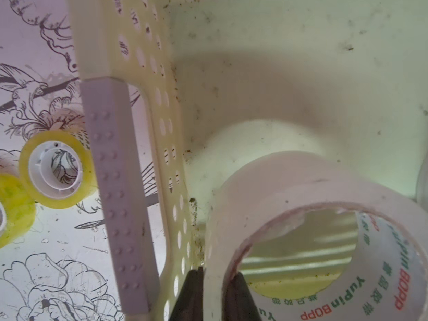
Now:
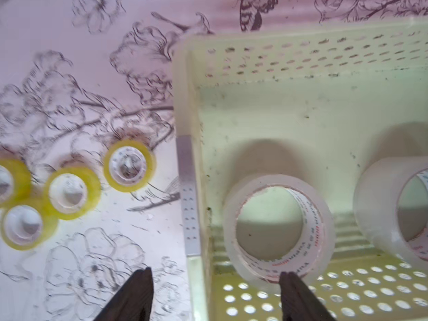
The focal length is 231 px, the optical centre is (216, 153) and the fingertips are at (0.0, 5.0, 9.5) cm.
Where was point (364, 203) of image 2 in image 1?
out of view
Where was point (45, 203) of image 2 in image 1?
out of view
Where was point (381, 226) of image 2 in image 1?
out of view
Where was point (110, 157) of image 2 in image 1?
[28, 159]
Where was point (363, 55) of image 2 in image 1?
out of view
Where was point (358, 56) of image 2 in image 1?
out of view
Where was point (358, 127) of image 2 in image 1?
out of view
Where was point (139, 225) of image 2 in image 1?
[95, 246]
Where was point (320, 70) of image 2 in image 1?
out of view
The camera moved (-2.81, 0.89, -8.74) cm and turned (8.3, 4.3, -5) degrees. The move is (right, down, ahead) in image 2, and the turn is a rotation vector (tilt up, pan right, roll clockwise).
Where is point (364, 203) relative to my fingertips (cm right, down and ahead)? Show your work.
Same point in image 1: out of view, so can't triangulate
Estimated depth ≈ 23.1 cm
Right of the camera ≈ 14.9 cm
Down from the camera ≈ 4.7 cm
Offset = (right, down, depth) − fingertips = (14.9, 4.7, 23.1) − (0.0, 5.0, 9.5) = (14.9, -0.3, 13.6) cm
Is that point where the fingertips would close? no
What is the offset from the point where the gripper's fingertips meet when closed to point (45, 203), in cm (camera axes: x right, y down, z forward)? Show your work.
Same point in image 1: out of view, so can't triangulate
Estimated depth ≈ 22.0 cm
Right of the camera ≈ -16.3 cm
Down from the camera ≈ 4.5 cm
Offset = (right, down, depth) − fingertips = (-16.3, 4.5, 22.0) − (0.0, 5.0, 9.5) = (-16.3, -0.5, 12.5) cm
Is that point where the fingertips would close? no
